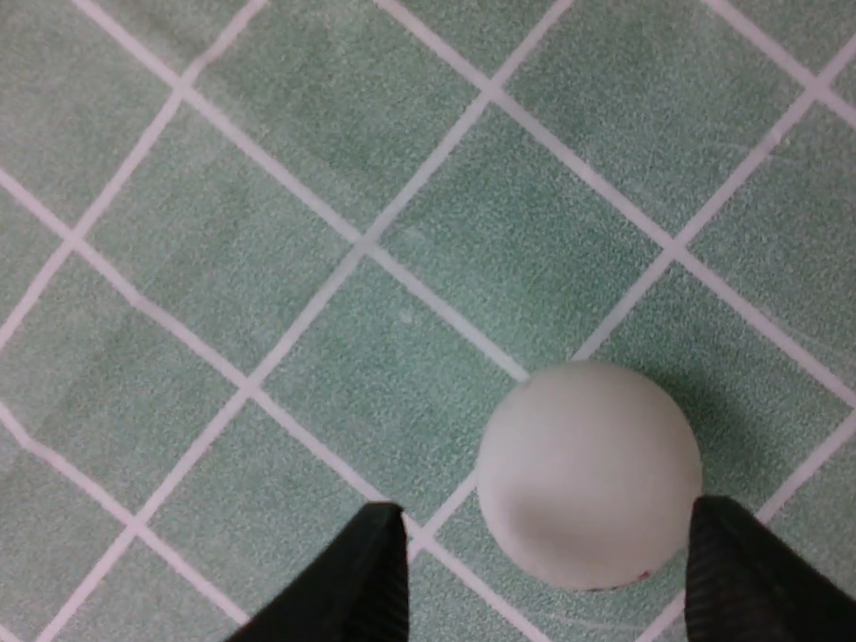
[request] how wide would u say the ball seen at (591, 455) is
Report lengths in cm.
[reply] ~4.1 centimeters.
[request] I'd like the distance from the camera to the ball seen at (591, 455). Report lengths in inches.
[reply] ~5.9 inches.
